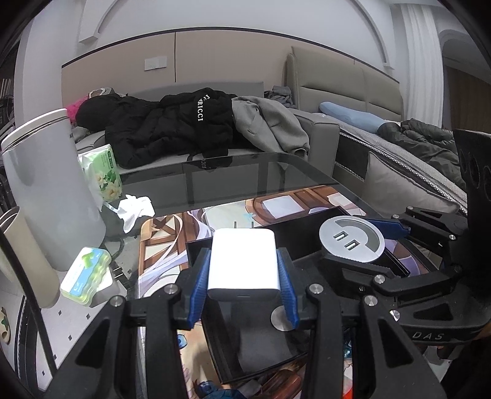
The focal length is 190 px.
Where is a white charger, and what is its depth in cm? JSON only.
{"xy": [242, 272], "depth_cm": 9.8}
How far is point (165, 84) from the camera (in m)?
1.083
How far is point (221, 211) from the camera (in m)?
0.320
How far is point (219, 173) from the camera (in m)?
0.456
